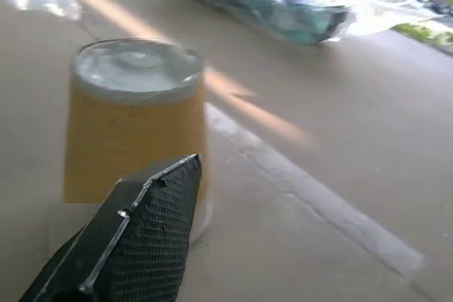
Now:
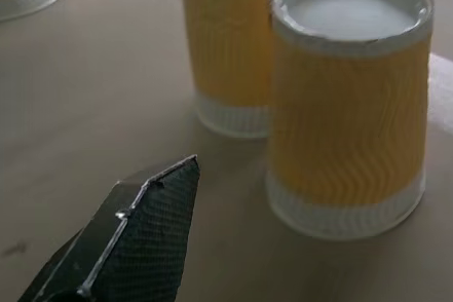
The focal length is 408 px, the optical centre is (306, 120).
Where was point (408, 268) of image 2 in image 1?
out of view
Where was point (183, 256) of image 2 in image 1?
on the gripper
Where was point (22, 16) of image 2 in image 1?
out of view
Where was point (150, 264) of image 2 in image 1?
on the gripper
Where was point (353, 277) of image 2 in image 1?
out of view
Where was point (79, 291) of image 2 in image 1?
on the gripper
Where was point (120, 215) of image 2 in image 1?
on the gripper
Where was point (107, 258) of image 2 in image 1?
on the gripper
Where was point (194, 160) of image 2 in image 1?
on the gripper
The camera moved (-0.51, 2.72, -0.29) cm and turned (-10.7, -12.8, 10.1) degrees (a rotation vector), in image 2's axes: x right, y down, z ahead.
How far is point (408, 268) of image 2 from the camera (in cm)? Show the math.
Same point in image 1: out of view, so can't triangulate
Depth ≈ 15.9 cm
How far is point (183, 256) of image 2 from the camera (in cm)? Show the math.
Same point in image 1: it moves with the camera, so can't triangulate
Depth ≈ 9.0 cm
